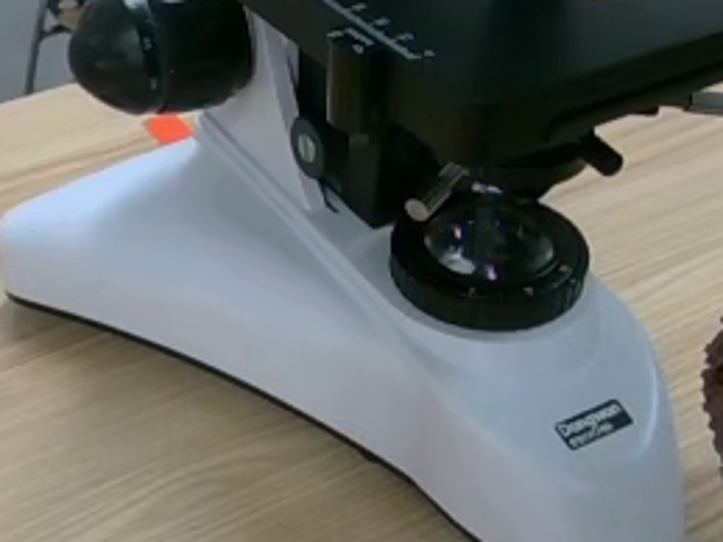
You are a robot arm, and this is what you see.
Operator: How far does the spot at pixel [305, 305] lie from the point of view of this shot (cm)? Format: JSON
Robot: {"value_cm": 38.3}
Operator: Which is closer to where the photo was taken from, the spot at pixel [590, 9] or the spot at pixel [542, 261]? Format: JSON
Robot: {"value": "spot at pixel [590, 9]"}
Operator: Check which of the spot at pixel [40, 51] and the spot at pixel [258, 252] is farther from the camera. Format: JSON
Robot: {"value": "spot at pixel [40, 51]"}
